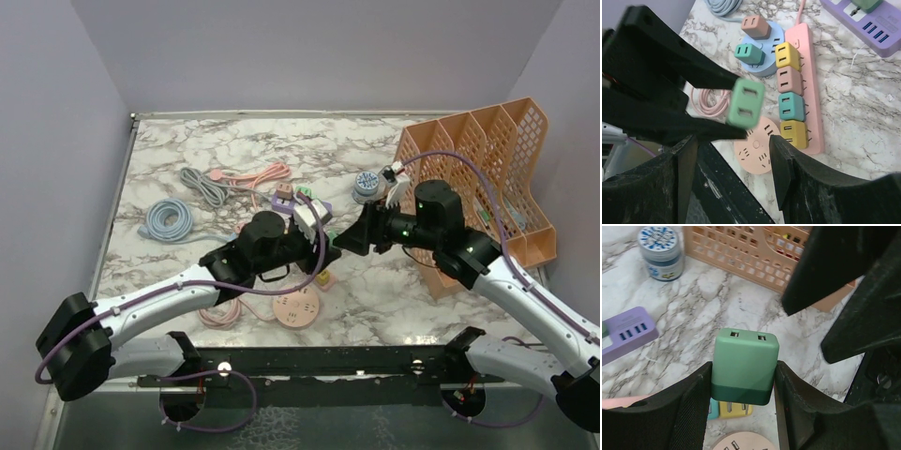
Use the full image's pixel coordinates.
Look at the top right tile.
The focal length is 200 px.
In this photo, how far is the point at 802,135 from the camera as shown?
30.2cm

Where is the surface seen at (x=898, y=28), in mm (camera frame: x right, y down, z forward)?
(193, -110, 273)

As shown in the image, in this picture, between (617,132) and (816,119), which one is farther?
(617,132)

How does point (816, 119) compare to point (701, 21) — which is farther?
point (701, 21)

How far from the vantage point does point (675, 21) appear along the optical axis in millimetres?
668

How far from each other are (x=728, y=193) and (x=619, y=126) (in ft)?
1.113

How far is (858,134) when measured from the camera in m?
0.306

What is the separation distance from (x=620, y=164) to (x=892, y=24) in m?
0.923

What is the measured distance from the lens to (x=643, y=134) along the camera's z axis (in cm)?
16.0

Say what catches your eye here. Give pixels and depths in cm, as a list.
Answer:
- round pink socket disc (756, 144): 37.5 cm
- pink power strip (812, 93): 33.0 cm
- purple power strip (871, 23): 29.4 cm
- round blue socket (768, 47): 39.5 cm

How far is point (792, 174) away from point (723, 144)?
38.6 cm

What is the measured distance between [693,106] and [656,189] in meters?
0.423

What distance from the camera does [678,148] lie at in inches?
4.28

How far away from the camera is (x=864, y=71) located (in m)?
0.315

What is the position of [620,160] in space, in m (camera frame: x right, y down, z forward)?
(-0.522, 0.195, 0.778)

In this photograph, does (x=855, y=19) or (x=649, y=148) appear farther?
(x=649, y=148)

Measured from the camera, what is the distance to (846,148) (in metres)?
0.313

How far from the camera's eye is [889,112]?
11.37 inches
